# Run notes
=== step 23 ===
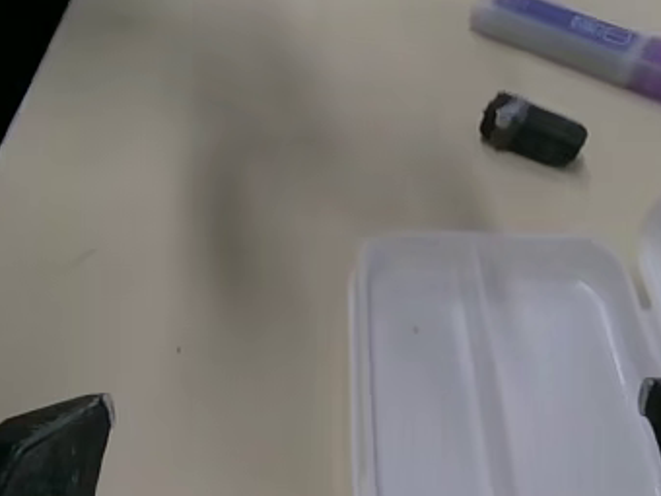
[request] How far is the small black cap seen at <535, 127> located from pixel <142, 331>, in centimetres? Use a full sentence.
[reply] The actual distance between the small black cap seen at <535, 127> and pixel <142, 331> is close to 16.5 centimetres.
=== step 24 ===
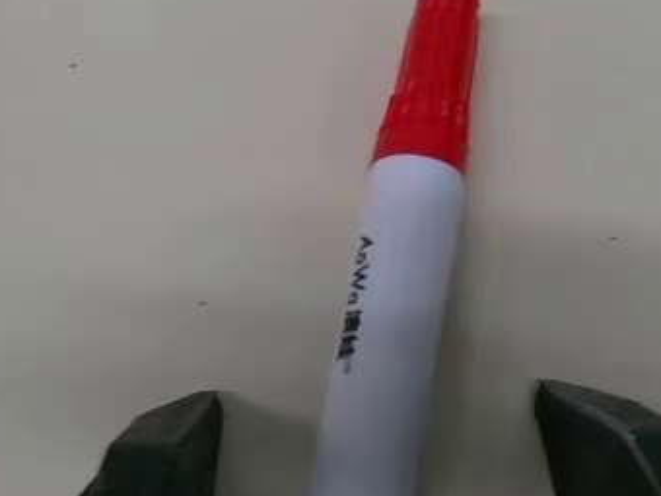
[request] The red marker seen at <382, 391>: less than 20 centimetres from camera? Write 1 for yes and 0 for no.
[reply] 1
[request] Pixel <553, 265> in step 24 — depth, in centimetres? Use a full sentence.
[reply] The distance between the camera and pixel <553, 265> in step 24 comes out to 11.6 centimetres.
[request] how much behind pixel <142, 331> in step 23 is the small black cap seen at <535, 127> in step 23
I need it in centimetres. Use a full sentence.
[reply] The small black cap seen at <535, 127> in step 23 sits deeper in the scene than pixel <142, 331> in step 23, by 6.3 centimetres.
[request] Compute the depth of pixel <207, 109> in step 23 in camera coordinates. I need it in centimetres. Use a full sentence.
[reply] Pixel <207, 109> in step 23 lies at roughly 31.3 centimetres from the camera.
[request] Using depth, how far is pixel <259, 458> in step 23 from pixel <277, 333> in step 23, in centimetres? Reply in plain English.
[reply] Straight-line distance, pixel <259, 458> in step 23 to pixel <277, 333> in step 23: 4.4 centimetres.
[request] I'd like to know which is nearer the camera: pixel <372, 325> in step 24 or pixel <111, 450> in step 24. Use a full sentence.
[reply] Between pixel <372, 325> in step 24 and pixel <111, 450> in step 24, the one closer to the camera is pixel <111, 450> in step 24.
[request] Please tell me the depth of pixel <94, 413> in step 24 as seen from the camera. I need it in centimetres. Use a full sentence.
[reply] The depth of pixel <94, 413> in step 24 is 10.6 centimetres.
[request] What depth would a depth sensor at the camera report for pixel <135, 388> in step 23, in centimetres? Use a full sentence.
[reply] The camera sees pixel <135, 388> in step 23 at a depth of 22.0 centimetres.
